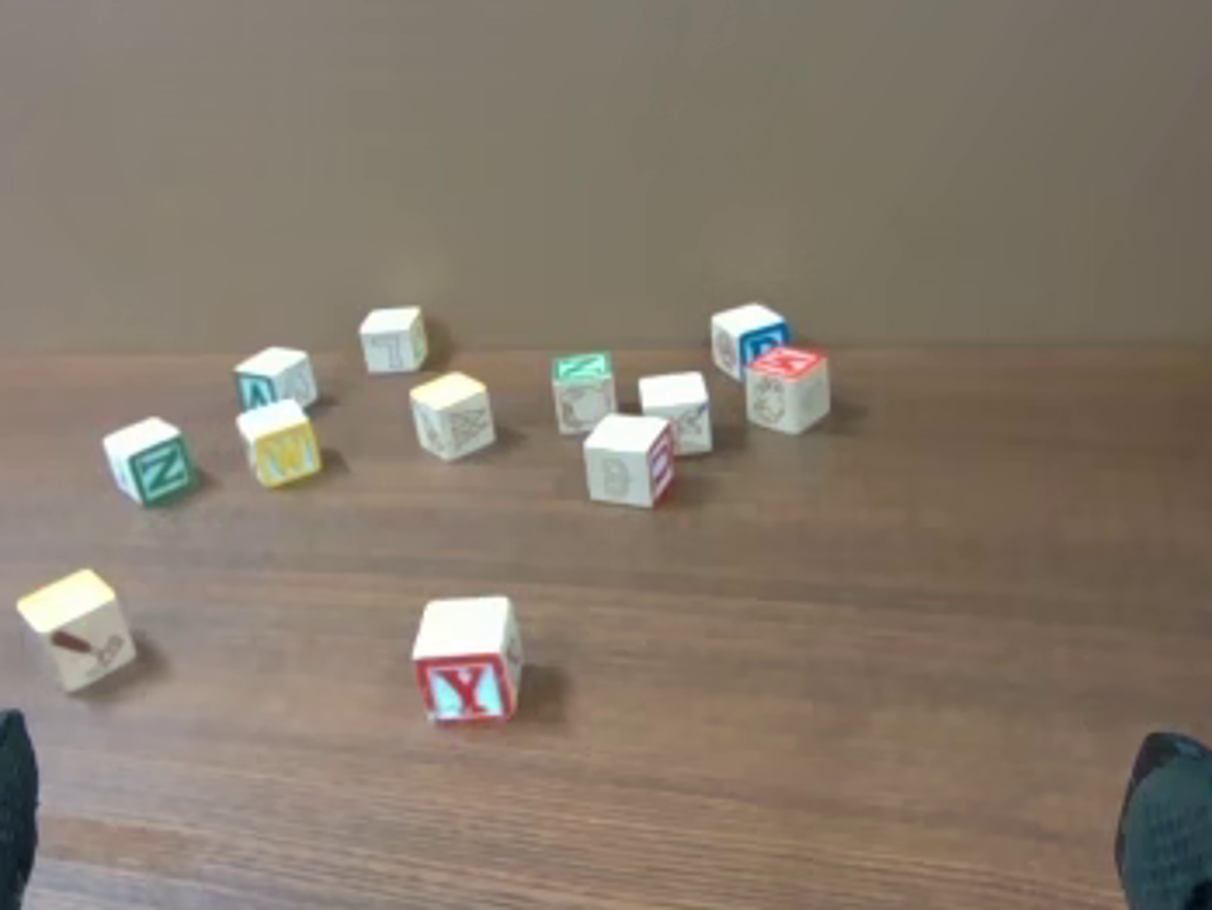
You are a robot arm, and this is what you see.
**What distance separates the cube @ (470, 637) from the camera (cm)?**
38.0 cm

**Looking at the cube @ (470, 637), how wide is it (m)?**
0.035 m

